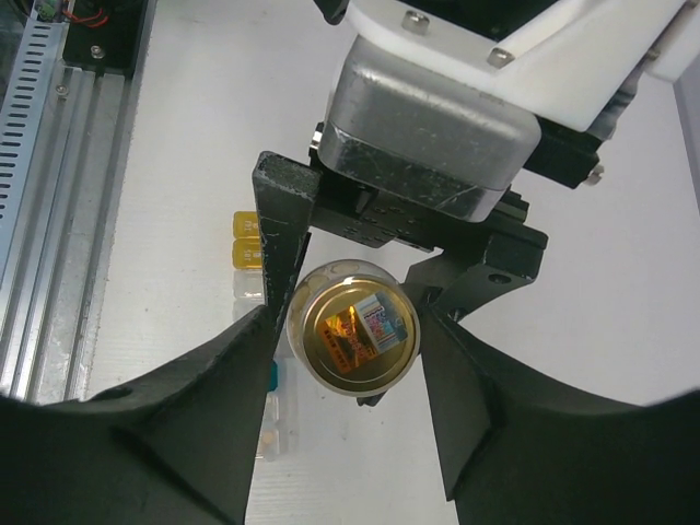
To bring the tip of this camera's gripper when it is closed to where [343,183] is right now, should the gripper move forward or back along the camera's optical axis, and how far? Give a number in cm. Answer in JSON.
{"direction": "forward", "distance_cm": 2.4}

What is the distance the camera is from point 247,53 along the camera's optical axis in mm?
490

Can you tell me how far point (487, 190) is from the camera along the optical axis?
0.293 feet

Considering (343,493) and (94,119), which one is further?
(94,119)

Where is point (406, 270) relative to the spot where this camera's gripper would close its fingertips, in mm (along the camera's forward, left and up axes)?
(307, -60, 12)

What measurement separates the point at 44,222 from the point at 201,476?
43.4 cm

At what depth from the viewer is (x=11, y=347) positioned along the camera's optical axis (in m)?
0.375

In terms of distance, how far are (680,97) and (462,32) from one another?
720mm

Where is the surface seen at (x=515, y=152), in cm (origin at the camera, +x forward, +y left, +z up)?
(8.2, -3.2, 2.2)

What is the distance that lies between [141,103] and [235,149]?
0.111 m

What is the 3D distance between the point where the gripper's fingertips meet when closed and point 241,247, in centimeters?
28.1

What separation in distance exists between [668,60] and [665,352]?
526mm

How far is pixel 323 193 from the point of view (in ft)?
0.594

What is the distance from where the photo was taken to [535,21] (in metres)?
0.081

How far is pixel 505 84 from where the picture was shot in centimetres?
7.9

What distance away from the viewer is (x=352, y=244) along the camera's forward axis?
0.453 metres

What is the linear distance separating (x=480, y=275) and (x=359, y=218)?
0.061 metres

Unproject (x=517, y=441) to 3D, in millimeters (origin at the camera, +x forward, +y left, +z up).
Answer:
(64, -25, -27)

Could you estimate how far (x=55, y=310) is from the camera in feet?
1.281

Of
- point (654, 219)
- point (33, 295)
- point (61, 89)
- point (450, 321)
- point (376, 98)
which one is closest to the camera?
point (376, 98)

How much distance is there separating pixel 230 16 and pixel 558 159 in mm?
526

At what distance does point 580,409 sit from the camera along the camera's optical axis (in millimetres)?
62

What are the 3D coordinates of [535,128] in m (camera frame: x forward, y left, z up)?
(0.081, -0.035, 0.026)

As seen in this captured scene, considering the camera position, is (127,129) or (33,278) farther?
(127,129)

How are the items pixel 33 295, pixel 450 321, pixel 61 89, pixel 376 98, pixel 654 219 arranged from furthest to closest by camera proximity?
pixel 654 219 → pixel 61 89 → pixel 33 295 → pixel 450 321 → pixel 376 98

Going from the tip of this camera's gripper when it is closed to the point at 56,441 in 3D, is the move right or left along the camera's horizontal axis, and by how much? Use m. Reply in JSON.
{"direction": "left", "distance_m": 0.030}

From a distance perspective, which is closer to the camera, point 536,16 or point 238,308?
point 536,16
